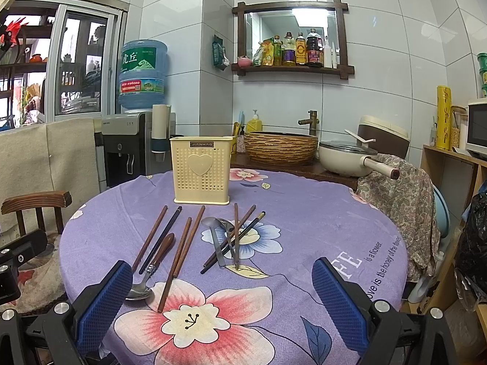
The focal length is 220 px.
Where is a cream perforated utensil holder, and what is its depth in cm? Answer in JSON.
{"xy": [201, 160], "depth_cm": 49.9}
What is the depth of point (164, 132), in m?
1.007
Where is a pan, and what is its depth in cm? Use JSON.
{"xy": [341, 157], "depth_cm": 80.5}
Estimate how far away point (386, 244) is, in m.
0.328
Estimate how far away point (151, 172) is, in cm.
109.7
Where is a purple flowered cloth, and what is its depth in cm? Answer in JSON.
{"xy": [246, 345], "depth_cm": 17.5}
